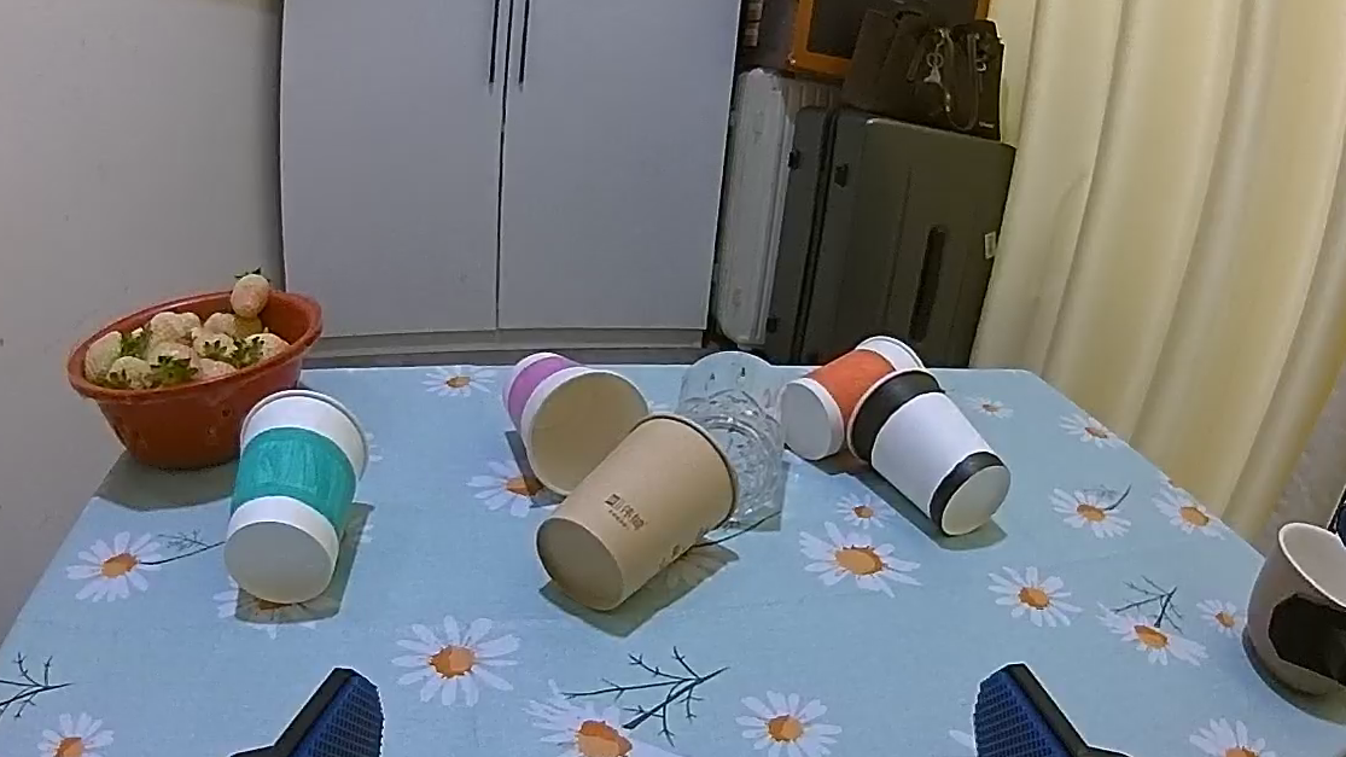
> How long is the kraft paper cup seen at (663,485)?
About 103 mm
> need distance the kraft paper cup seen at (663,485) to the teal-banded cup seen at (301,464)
About 174 mm
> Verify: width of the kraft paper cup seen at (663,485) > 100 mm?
Nope
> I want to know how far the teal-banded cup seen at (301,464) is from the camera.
About 322 mm
